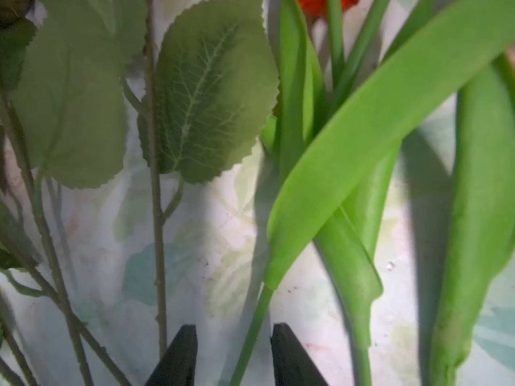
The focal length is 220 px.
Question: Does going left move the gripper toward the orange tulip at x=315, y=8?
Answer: no

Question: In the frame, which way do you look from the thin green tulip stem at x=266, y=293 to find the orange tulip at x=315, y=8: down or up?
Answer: up

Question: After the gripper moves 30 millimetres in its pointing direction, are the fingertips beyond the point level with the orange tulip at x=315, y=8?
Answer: no

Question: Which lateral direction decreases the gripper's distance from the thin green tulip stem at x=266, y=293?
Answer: right

